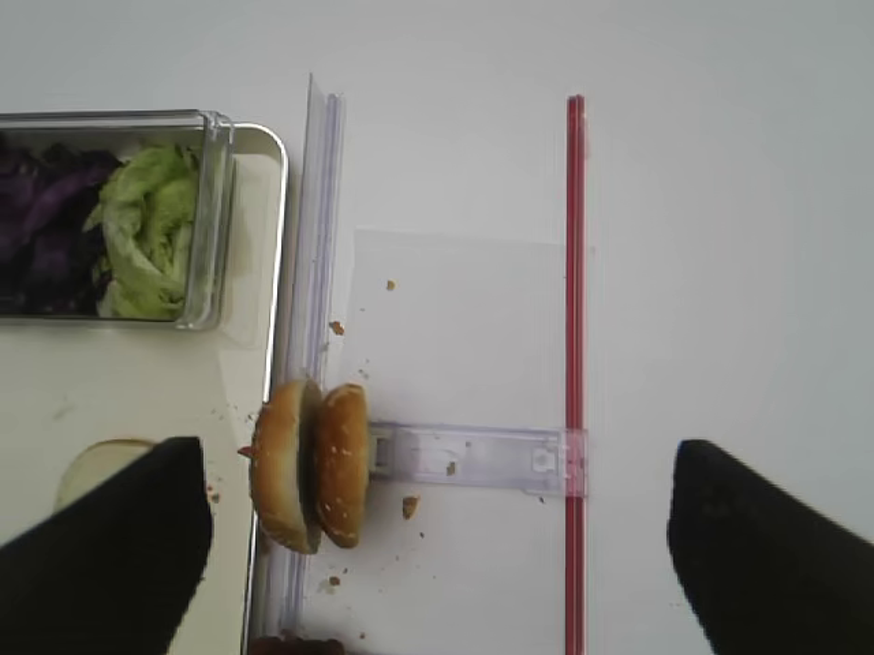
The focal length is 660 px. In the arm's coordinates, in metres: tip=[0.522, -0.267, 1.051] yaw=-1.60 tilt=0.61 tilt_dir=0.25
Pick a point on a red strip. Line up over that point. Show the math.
Red strip: at (575, 505)
Spot straight below the gripper: (526, 457)
Gap right in the picture ≈ 0.028 m
Gap up in the picture ≈ -0.027 m
Picture right, in the arm's axes = (cos(yaw), sin(yaw)) = (cos(-1.60), sin(-1.60)) = (-0.029, -1.000)
Picture up, in the arm's axes = (-sin(yaw), cos(yaw)) = (1.000, -0.029)
Move = gap right * picture right + gap up * picture up = 0.028 * (-0.029, -1.000) + (-0.027) * (1.000, -0.029) = (-0.028, -0.027) m
Target = tip + move = (0.522, -0.267) + (-0.028, -0.027) = (0.494, -0.294) m
Distance to move = sqrt((-0.028)^2 + (-0.027)^2) = 0.039 m
Lined up before the move (within 0.02 m)? 0.039 >= 0.02, so no
